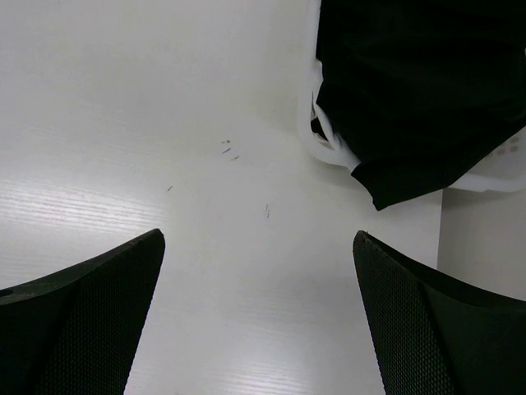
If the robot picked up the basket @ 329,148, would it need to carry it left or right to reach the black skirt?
Right
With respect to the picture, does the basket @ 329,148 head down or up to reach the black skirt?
Up
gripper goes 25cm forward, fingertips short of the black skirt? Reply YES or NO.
NO
